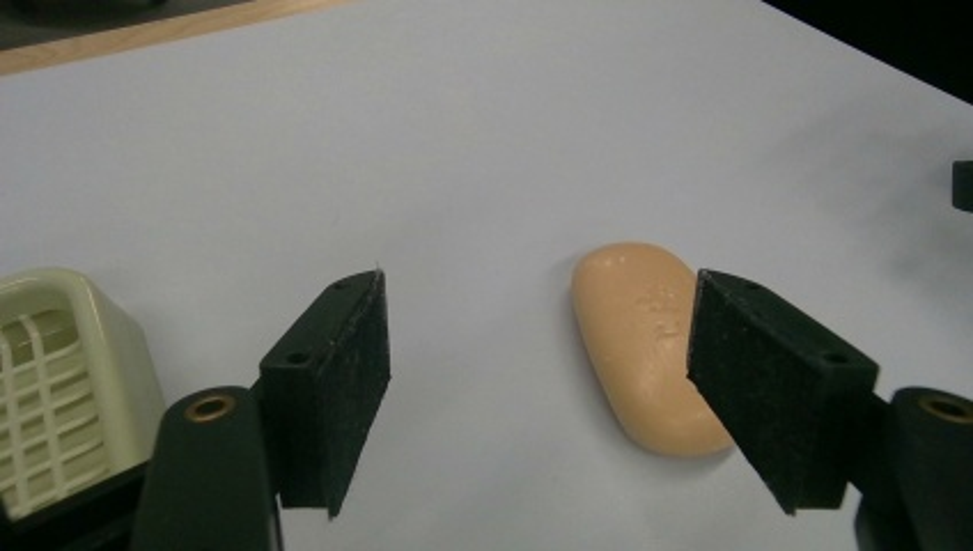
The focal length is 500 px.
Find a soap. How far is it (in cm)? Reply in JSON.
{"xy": [634, 281], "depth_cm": 19.9}
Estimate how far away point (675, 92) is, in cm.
32.7
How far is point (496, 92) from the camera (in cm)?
31.1
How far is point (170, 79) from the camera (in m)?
0.295
